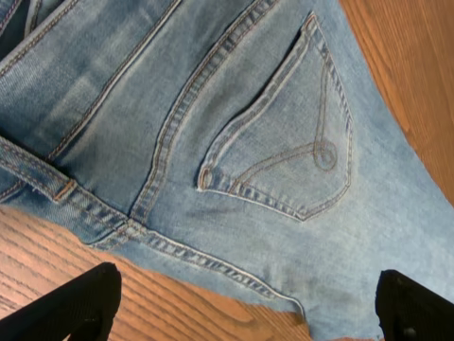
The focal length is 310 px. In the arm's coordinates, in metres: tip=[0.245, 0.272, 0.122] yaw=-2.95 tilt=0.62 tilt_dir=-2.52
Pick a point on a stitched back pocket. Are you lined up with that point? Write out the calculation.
Stitched back pocket: pixel (277, 133)
Where the gripper would land, going straight down: (138, 184)
Error right in the picture ≈ 0.115 m
Error up in the picture ≈ 0.031 m
Picture right, in the arm's axes = (cos(yaw), sin(yaw)) = (cos(-2.95), sin(-2.95)) = (-0.982, -0.190)
Picture up, in the arm's axes = (-sin(yaw), cos(yaw)) = (0.190, -0.982)
Move = error right × picture right + error up × picture up = 0.115 × (-0.982, -0.190) + 0.031 × (0.190, -0.982) = (-0.107, -0.052) m
Goal = tip + move = (0.245, 0.272) + (-0.107, -0.052) = (0.138, 0.220) m
Length of the move = √((-0.107)² + (-0.052)²) = 0.119 m
Lined up (within 0.02 m)? 0.119 ≥ 0.02, so no
